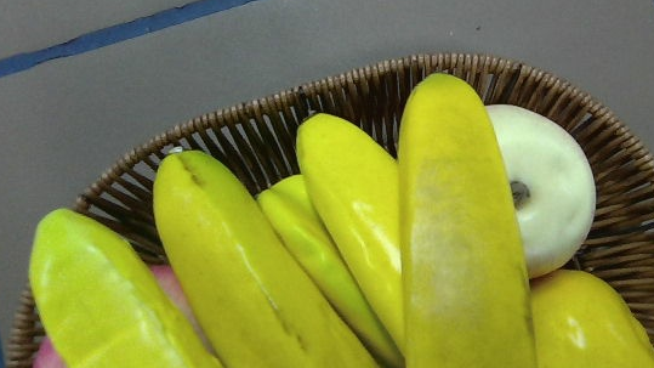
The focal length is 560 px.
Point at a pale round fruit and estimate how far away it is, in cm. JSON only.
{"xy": [549, 166], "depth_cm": 22.6}
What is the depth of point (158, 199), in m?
0.228
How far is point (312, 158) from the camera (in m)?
0.228
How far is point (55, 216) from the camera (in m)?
0.204
